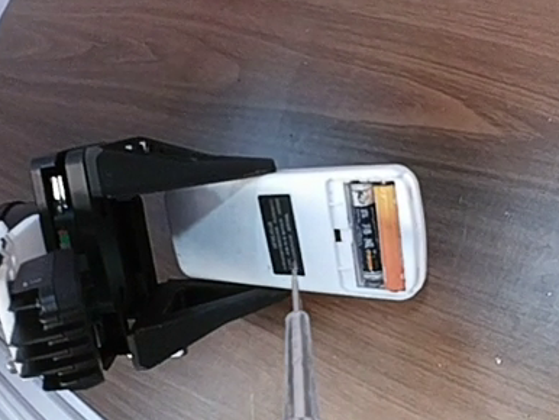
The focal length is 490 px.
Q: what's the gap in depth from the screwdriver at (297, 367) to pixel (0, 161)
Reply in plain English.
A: Depth difference is 0.353 m.
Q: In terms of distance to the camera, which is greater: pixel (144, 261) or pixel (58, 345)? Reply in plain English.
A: Pixel (144, 261) is further away.
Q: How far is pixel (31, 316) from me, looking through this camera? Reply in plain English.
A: About 0.126 m from the camera.
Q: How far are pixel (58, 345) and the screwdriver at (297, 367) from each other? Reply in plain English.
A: It comes to 0.069 m.
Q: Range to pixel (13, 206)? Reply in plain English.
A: 0.215 m or so.
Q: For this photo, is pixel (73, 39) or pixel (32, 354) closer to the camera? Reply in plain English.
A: It's pixel (32, 354).
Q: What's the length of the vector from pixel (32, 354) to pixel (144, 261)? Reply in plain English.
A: Somewhere around 0.126 m.
